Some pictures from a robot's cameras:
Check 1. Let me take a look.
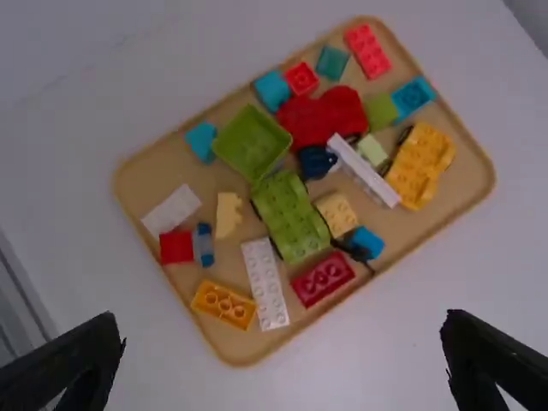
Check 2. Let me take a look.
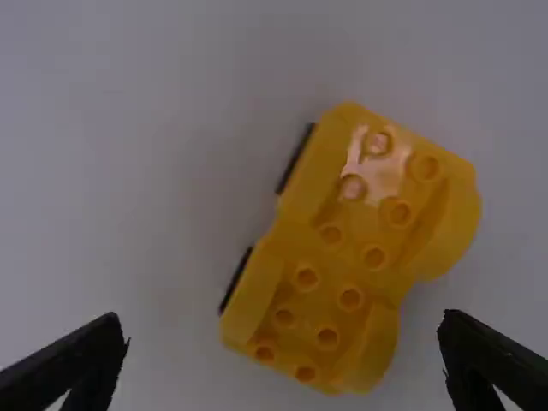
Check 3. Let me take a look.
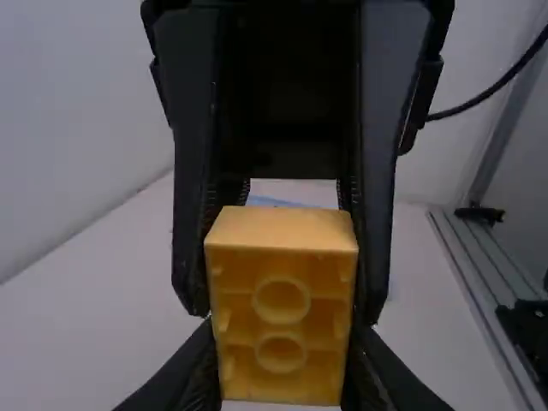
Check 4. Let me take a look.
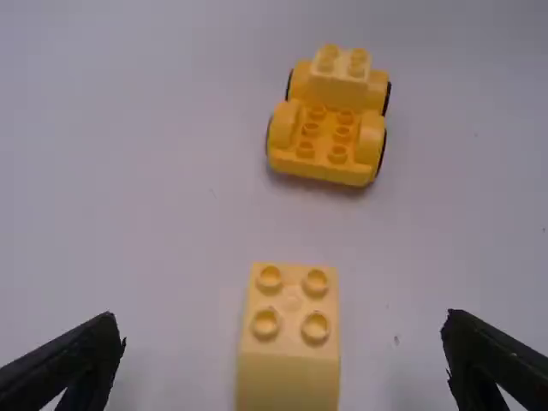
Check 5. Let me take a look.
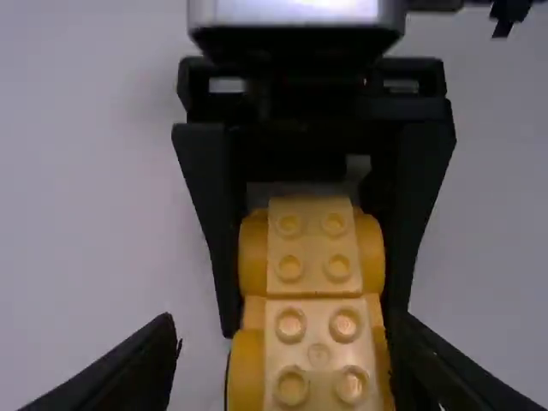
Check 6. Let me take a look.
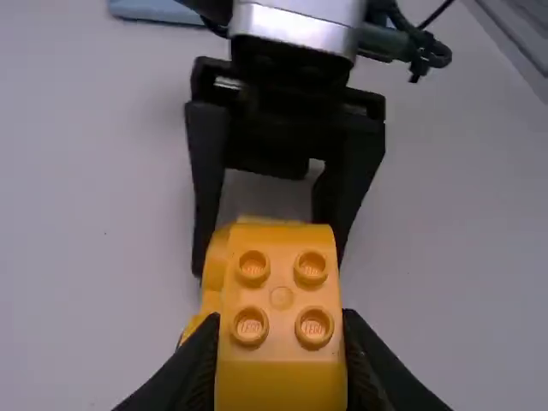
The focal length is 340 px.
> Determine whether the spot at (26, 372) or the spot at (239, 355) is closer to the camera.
the spot at (239, 355)
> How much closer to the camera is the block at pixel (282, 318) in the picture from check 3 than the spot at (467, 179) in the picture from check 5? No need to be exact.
11 cm
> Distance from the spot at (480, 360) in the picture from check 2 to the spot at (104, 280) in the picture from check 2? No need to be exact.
14 cm
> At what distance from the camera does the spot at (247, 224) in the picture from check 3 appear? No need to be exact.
8 cm
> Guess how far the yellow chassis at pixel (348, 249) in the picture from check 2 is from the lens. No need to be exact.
11 cm
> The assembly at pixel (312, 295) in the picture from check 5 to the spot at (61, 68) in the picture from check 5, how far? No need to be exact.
27 cm
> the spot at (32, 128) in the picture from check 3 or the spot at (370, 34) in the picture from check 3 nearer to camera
the spot at (370, 34) in the picture from check 3
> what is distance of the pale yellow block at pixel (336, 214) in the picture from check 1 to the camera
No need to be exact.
36 cm
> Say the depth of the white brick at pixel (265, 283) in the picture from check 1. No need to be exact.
36 cm
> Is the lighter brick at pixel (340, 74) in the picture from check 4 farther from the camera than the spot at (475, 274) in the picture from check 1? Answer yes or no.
no
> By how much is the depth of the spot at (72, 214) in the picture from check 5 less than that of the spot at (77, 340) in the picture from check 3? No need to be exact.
21 cm
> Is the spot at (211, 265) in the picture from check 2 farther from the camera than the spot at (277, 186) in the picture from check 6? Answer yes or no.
no
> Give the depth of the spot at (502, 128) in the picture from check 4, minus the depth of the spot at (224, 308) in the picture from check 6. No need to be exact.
13 cm
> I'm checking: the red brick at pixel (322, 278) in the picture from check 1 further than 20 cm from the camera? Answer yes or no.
yes
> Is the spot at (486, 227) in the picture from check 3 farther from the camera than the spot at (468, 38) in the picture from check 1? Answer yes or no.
yes
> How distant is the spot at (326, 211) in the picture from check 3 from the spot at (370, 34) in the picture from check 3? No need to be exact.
5 cm
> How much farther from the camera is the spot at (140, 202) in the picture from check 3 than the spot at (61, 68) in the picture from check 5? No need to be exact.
46 cm
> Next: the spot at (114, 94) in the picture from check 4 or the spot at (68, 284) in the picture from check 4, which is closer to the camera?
the spot at (68, 284) in the picture from check 4
